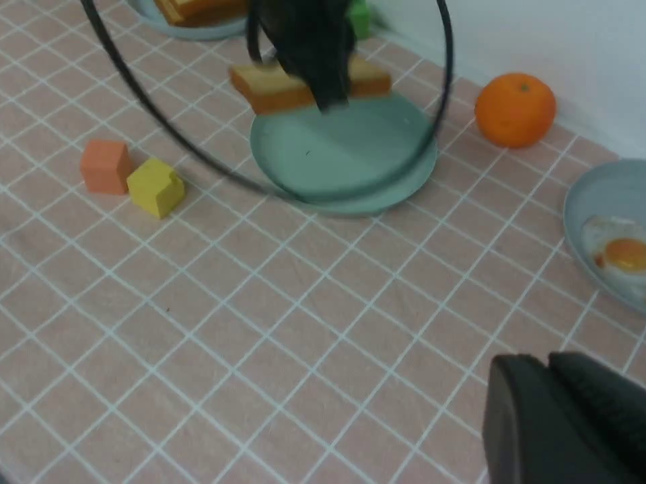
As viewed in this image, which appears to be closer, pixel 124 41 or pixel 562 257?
pixel 562 257

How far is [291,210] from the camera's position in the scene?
58.1 centimetres

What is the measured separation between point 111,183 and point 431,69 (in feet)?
1.270

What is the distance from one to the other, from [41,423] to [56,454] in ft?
0.090

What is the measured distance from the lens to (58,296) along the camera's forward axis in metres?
0.508

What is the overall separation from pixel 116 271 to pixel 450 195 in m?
0.323

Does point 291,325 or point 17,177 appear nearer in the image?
point 291,325

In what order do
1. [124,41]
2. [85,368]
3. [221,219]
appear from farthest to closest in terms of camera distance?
[124,41] > [221,219] > [85,368]

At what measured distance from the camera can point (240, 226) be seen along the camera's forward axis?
22.29 inches

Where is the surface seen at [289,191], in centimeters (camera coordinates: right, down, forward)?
(-3.2, -4.8, 58.3)

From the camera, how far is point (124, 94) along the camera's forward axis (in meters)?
0.663

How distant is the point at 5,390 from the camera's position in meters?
0.457

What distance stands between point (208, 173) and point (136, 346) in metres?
0.195

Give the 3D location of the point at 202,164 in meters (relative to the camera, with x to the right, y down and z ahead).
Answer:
(-0.121, -0.078, 0.609)

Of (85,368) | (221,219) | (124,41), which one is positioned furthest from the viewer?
(124,41)

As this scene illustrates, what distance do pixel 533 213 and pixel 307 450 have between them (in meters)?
0.319

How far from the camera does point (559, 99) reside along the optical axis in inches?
26.66

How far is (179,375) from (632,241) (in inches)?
16.50

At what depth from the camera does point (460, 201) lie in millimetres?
601

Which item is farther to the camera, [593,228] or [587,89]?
[587,89]

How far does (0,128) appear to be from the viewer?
621 millimetres

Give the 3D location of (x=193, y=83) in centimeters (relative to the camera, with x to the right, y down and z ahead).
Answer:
(-14.5, -17.7, 68.0)

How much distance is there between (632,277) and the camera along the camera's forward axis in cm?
55.3
